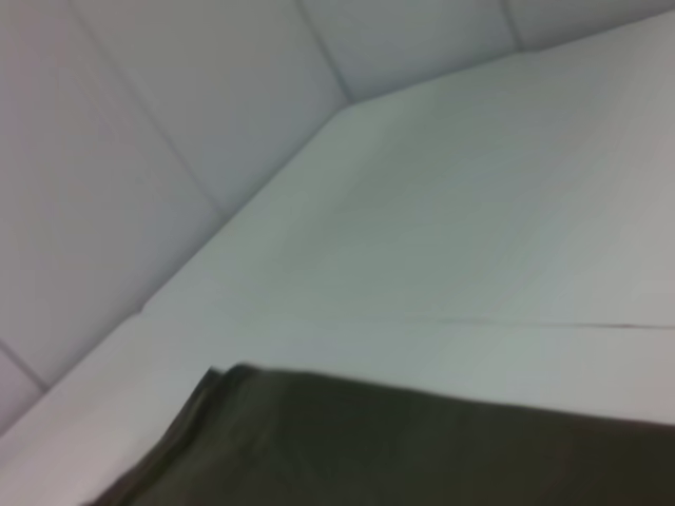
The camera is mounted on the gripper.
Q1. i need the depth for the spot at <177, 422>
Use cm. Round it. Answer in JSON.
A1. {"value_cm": 62}

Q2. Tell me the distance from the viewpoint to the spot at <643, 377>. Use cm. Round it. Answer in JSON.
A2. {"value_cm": 39}

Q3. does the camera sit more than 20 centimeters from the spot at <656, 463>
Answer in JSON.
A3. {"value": true}

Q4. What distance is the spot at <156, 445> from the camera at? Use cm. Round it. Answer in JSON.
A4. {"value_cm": 60}

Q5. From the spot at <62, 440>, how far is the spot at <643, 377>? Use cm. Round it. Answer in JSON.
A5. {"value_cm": 62}

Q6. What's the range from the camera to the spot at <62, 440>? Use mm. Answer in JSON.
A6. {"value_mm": 728}

